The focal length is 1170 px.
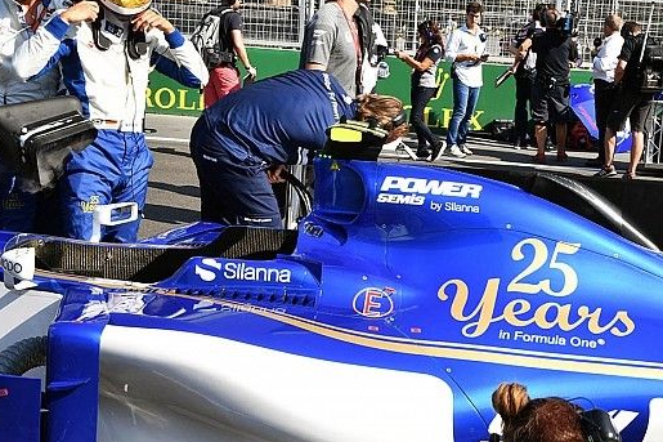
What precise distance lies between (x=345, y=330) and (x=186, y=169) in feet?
24.0

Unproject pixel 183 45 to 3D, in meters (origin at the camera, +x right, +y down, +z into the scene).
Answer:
(-0.64, -0.76, 5.11)

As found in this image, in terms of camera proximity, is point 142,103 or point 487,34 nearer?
point 142,103

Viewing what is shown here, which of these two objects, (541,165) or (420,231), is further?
(541,165)

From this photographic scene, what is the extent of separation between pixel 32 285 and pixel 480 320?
141cm

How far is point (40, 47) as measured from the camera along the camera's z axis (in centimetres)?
483

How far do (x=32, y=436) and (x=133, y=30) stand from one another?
2.08 m

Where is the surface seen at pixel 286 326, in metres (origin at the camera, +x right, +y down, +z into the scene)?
(-0.14, 0.32, 3.55)

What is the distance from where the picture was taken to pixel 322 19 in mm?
6330

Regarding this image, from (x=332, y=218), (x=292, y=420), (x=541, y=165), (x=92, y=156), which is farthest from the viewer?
(x=541, y=165)

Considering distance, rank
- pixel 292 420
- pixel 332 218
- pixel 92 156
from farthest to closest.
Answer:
1. pixel 92 156
2. pixel 332 218
3. pixel 292 420

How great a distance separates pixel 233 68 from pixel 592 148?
4.89 meters

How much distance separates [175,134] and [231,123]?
7.63 metres

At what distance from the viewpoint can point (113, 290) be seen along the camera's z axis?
3.84 m

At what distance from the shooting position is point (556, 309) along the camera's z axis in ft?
11.8

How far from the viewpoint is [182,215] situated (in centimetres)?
883

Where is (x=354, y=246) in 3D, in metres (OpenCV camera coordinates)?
(0.08, 0.08, 3.84)

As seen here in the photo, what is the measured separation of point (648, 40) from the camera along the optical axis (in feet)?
36.2

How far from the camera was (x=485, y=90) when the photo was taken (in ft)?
46.8

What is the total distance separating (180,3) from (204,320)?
10636 mm

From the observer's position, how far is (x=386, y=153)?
40.6 feet

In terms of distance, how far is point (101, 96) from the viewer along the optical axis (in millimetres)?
4963
